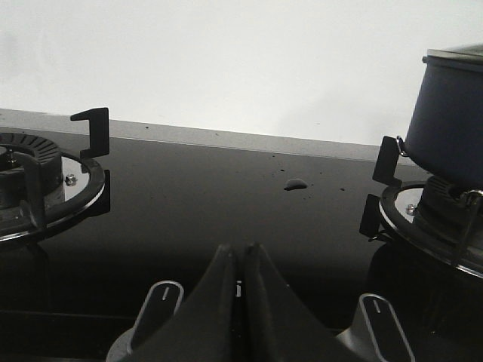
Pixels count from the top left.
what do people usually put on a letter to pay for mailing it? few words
A postage stamp
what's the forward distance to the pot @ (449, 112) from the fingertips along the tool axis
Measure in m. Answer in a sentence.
Looking down the gripper's axis, the fingertips are behind the pot @ (449, 112) by 0.174 meters.
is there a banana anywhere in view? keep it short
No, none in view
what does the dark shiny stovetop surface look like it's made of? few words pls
Glass, by the look of it
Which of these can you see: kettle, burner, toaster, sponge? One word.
Burner
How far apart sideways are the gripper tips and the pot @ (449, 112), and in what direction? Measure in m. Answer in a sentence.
Seen from the wrist camera, the pot @ (449, 112) is offset from the fingertips by 0.156 meters to the right.
